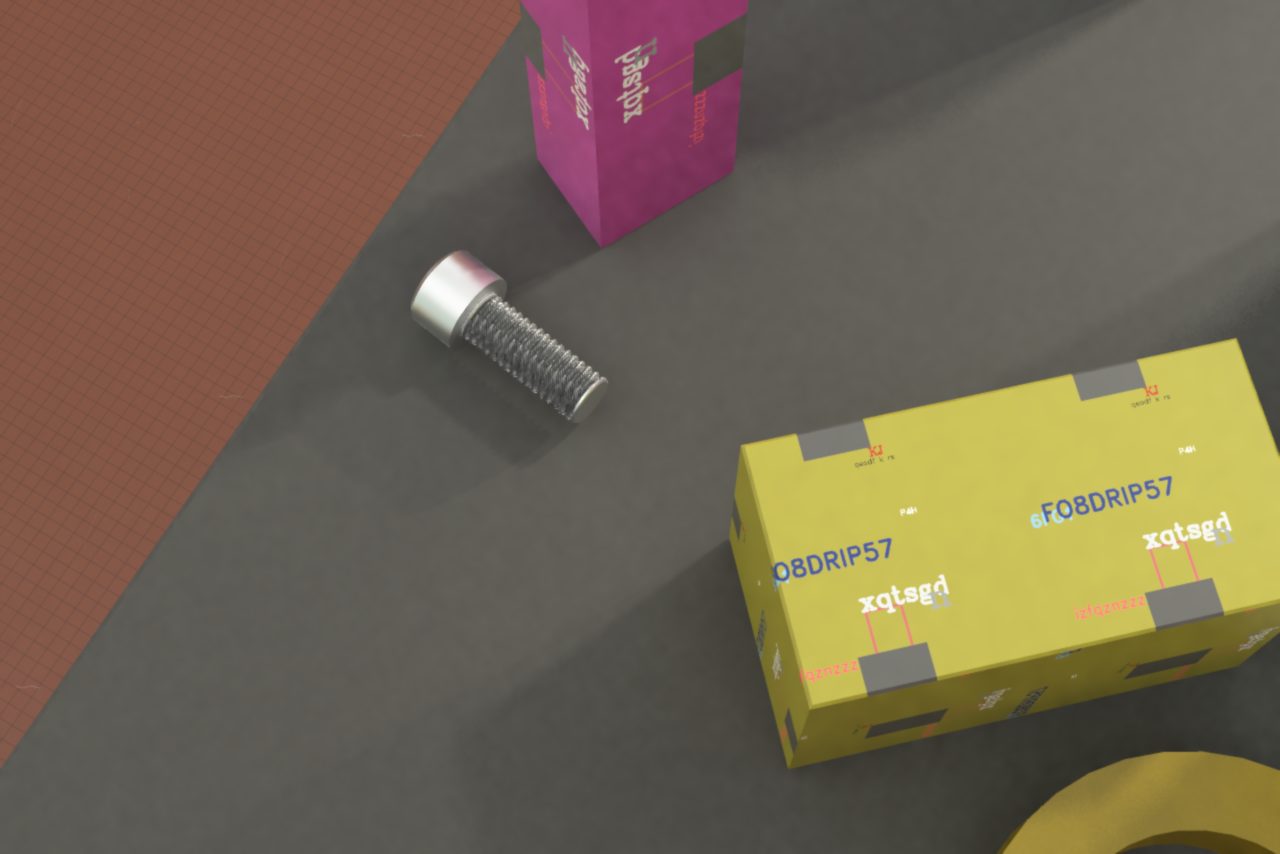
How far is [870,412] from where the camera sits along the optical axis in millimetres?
546

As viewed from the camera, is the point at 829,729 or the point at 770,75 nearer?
the point at 829,729

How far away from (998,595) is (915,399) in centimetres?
11.0

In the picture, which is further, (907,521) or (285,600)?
(285,600)

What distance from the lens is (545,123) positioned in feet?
1.776

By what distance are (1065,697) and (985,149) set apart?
17.1cm

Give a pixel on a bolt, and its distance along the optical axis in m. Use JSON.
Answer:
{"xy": [502, 333], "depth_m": 0.535}

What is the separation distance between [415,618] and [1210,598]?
21.0 centimetres

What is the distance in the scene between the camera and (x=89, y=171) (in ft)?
4.366

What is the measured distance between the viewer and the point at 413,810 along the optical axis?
50.7cm

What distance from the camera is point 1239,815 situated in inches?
18.95

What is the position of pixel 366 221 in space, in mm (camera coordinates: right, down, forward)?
(-188, -141, 1316)

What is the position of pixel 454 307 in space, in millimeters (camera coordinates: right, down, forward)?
(-52, -33, 532)

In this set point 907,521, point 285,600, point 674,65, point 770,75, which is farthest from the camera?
point 770,75

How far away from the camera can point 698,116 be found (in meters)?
0.527

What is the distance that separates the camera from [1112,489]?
45.7 cm

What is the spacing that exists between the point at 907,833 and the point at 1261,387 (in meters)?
0.166

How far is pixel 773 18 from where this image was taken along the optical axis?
0.592 m
